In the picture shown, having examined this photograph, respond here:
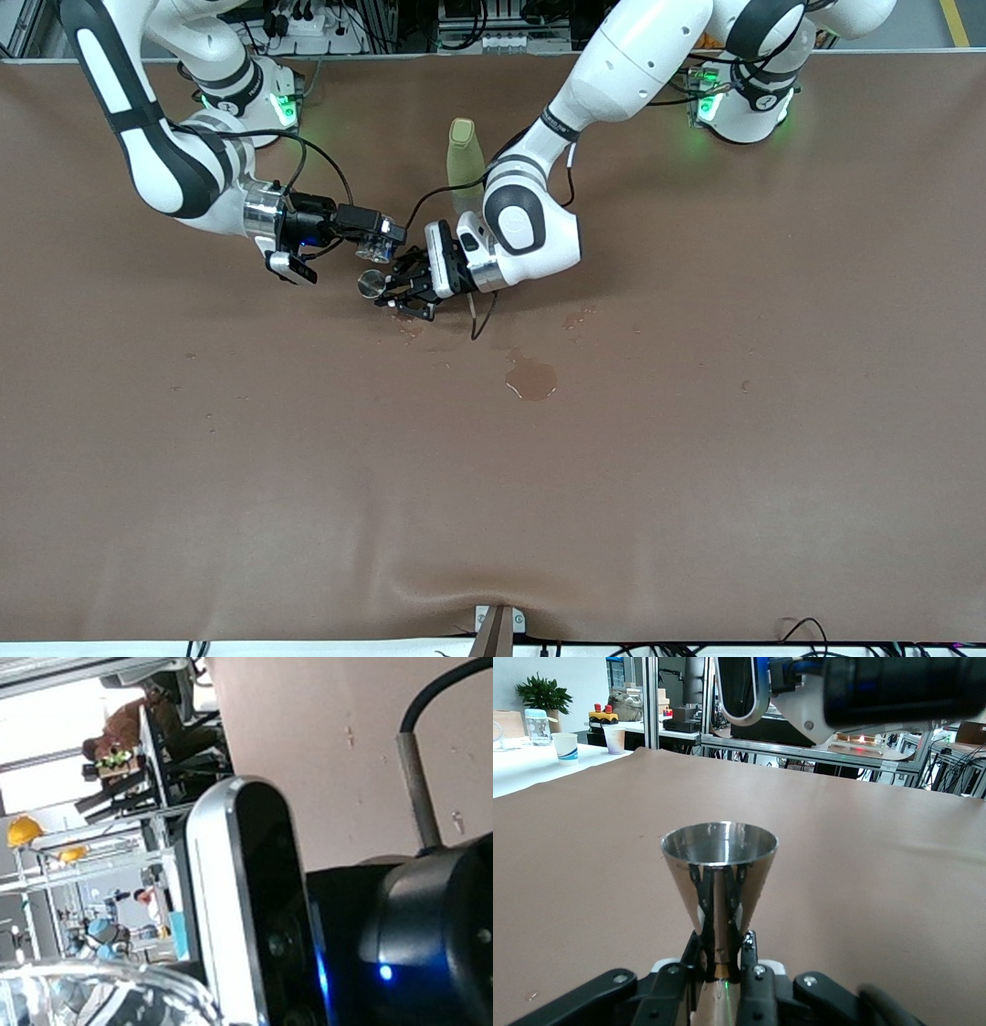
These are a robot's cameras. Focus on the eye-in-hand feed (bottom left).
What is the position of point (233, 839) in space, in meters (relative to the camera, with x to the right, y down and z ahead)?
(-0.004, -0.001, 0.181)

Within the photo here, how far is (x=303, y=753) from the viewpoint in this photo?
0.96m

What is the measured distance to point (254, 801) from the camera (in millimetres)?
180

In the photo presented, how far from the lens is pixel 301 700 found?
0.92 meters

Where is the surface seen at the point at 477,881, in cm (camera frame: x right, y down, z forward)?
(5.4, 0.9, 17.4)

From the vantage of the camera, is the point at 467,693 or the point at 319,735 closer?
the point at 467,693

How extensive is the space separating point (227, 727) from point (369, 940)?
126.8 centimetres

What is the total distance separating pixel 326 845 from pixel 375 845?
179mm

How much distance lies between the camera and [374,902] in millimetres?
195

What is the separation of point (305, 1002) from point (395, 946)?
2.8 cm

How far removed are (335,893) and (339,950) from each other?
16mm

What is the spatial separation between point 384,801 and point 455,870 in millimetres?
564

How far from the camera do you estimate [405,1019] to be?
0.18m

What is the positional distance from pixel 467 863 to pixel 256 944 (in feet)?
0.18

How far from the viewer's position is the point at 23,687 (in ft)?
4.61

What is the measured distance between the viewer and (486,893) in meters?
0.17

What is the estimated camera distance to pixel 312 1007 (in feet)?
0.58

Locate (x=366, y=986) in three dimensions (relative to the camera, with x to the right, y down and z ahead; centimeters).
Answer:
(3.2, 3.9, 19.3)

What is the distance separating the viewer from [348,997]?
195 millimetres
